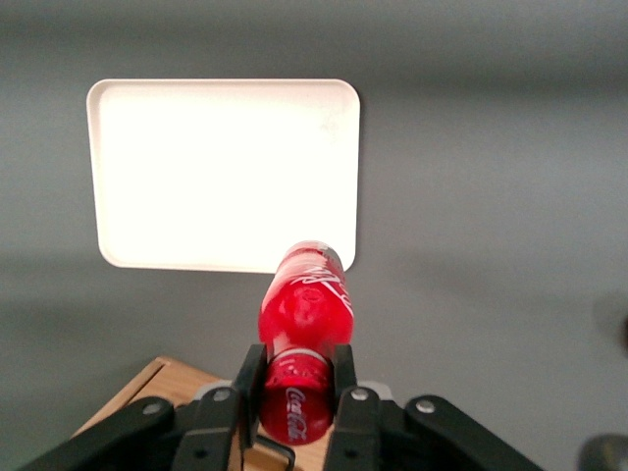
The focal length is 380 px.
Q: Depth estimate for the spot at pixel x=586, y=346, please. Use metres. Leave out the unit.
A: 0.548
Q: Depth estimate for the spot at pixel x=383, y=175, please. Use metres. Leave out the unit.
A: 0.523
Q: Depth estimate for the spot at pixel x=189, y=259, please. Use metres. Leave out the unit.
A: 0.561
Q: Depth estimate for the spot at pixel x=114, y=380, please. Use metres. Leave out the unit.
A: 0.606
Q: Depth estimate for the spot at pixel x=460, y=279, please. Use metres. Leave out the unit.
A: 0.542
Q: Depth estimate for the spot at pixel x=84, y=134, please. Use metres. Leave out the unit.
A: 0.539
